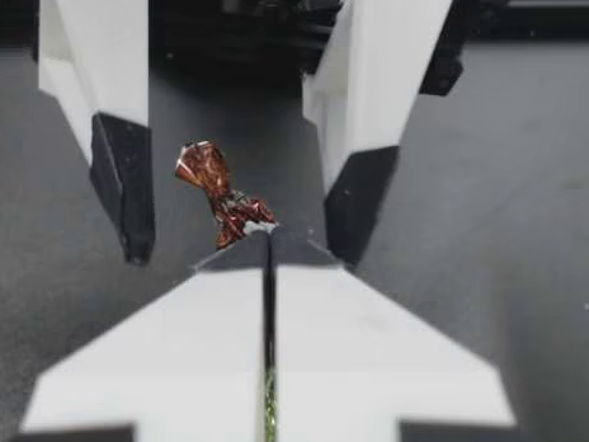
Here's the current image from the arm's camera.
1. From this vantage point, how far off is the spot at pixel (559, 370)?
~40.3 cm.
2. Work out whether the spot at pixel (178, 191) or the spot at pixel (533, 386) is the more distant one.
The spot at pixel (178, 191).
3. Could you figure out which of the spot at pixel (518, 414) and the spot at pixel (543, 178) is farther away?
The spot at pixel (543, 178).
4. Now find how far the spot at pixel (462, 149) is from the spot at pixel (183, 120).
~17.9 cm.
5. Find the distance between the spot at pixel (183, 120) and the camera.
~52.4 cm.
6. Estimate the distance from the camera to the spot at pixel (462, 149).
~51.5 cm.
